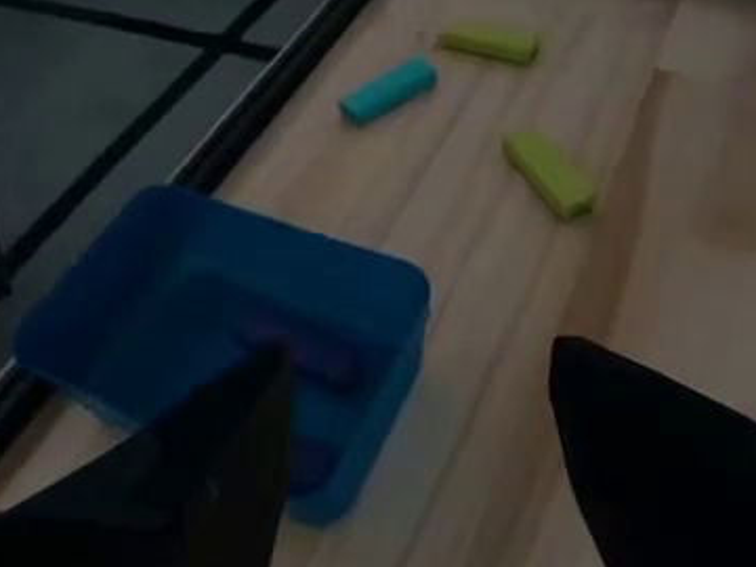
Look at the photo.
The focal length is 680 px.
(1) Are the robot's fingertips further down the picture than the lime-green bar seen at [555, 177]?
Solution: Yes.
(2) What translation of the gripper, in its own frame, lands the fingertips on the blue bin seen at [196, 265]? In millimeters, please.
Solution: Left: 114 mm, then down: 100 mm, then forward: 299 mm.
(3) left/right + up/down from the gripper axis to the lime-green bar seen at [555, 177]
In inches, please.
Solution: Right: 4.3 in, then down: 1.9 in.
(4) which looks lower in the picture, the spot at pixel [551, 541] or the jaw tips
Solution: The spot at pixel [551, 541].
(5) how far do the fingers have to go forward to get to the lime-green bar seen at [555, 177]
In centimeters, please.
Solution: Approximately 31.8 cm.
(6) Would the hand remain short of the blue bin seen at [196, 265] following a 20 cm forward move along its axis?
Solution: Yes.
